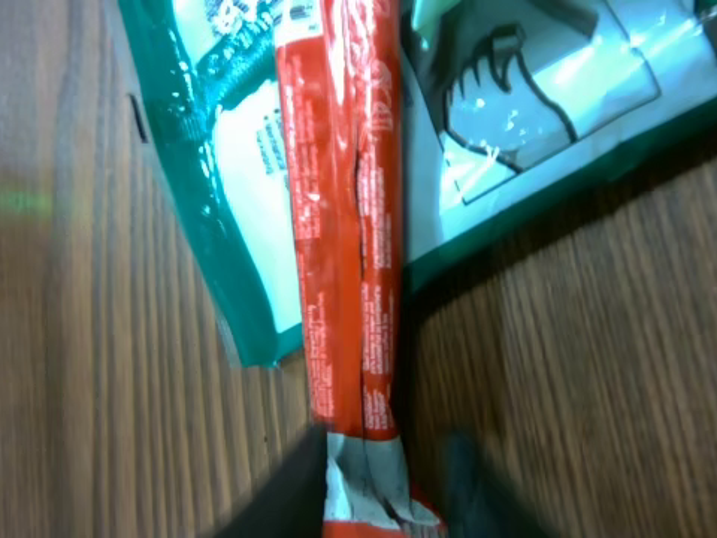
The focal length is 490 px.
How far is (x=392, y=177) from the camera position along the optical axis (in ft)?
0.313

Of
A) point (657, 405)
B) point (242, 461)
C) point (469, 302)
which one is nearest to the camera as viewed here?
point (657, 405)

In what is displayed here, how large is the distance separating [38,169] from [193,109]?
10.9cm

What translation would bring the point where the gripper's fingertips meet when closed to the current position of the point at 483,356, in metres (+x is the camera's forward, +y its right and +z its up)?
(0.011, 0.022, 0.015)

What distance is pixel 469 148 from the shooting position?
96 millimetres

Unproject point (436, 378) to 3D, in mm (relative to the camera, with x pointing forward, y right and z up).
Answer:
(111, 18, -25)

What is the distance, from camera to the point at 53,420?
0.187 metres

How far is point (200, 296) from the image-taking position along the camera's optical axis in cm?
15.2

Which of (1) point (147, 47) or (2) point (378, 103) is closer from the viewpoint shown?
(2) point (378, 103)

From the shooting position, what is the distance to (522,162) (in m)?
0.090

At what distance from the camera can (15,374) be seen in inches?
7.98

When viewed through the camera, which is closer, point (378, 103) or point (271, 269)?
point (378, 103)

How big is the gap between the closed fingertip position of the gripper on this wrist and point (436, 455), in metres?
0.021

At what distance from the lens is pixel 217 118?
13.5cm

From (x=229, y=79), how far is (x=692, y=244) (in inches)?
4.63

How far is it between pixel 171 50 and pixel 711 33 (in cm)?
13.5

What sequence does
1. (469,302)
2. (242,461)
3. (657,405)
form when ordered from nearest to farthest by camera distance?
(657,405)
(469,302)
(242,461)

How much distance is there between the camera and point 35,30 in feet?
0.711

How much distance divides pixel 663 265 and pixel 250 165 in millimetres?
99

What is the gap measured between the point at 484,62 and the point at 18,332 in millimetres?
207

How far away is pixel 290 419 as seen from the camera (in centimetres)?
13.1

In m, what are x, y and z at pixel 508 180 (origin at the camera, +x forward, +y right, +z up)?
(0.092, 0.029, 0.017)

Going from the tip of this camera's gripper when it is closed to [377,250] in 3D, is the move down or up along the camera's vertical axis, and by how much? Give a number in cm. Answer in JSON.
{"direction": "up", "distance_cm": 3.8}

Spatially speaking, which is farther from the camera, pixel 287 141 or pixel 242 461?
pixel 242 461

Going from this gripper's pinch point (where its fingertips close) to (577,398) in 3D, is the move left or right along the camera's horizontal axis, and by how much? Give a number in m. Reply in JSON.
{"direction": "right", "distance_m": 0.039}

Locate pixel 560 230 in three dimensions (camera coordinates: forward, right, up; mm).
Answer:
(99, 43, 8)

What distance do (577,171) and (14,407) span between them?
224mm
